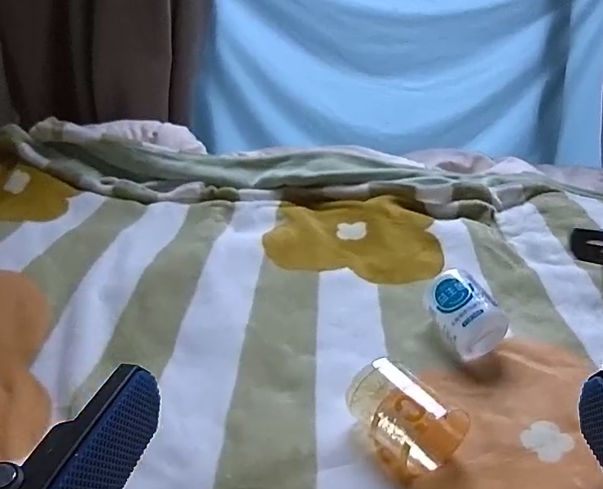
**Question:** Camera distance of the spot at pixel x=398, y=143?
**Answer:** roughly 1.238 m

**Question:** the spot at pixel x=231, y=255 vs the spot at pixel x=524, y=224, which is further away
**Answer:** the spot at pixel x=524, y=224

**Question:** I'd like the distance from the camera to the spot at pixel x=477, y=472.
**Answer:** roughly 0.328 m

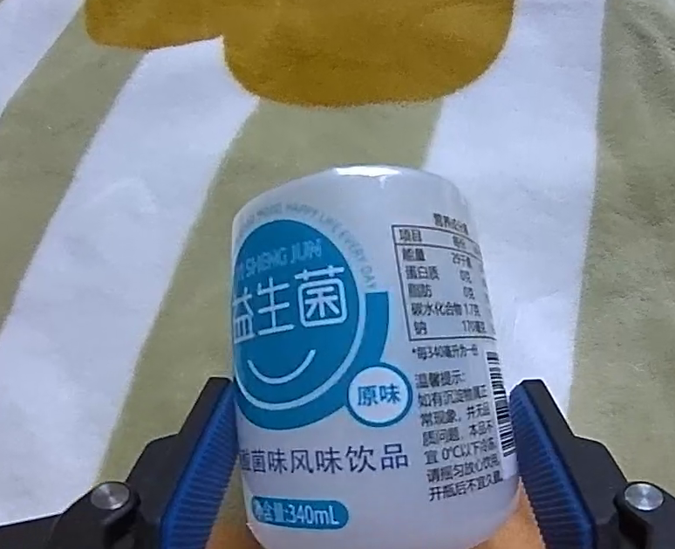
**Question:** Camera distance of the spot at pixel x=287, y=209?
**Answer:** roughly 0.108 m

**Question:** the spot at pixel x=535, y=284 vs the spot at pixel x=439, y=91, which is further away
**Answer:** the spot at pixel x=439, y=91

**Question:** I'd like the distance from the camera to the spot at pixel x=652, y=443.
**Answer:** roughly 0.142 m

